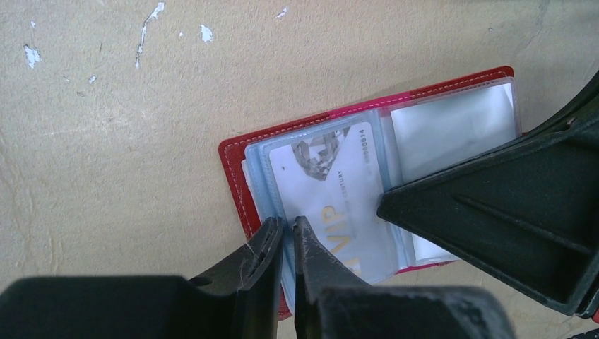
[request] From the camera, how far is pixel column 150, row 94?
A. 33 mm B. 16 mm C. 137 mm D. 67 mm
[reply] C
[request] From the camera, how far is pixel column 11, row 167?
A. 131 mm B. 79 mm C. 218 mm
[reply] A
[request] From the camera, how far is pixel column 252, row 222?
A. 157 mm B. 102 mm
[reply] A
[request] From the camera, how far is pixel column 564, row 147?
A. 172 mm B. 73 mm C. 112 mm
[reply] C
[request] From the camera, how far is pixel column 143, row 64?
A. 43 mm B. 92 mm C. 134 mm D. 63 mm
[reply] C
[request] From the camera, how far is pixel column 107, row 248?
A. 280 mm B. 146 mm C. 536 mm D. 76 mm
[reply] B
